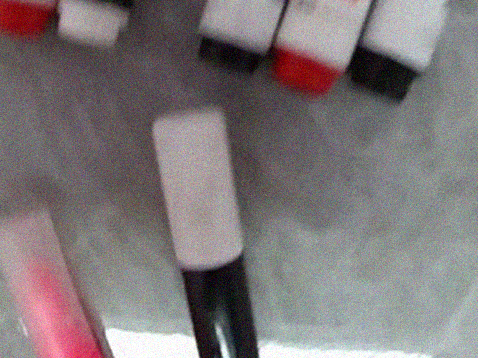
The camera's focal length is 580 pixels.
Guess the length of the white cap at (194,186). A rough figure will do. 3 cm
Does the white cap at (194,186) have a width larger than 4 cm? no
